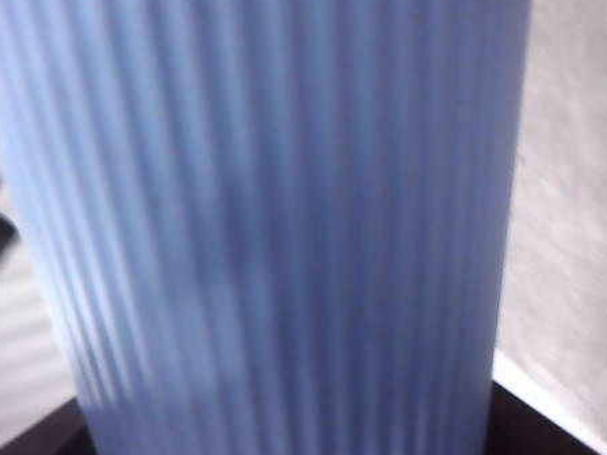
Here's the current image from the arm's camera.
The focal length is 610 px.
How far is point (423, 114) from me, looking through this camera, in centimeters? around 6.3 cm
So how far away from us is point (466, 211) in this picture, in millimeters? around 71 mm
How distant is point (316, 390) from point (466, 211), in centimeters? around 2.7 cm
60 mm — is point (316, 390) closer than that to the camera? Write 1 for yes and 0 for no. 0
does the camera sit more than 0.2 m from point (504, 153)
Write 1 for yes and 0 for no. 0
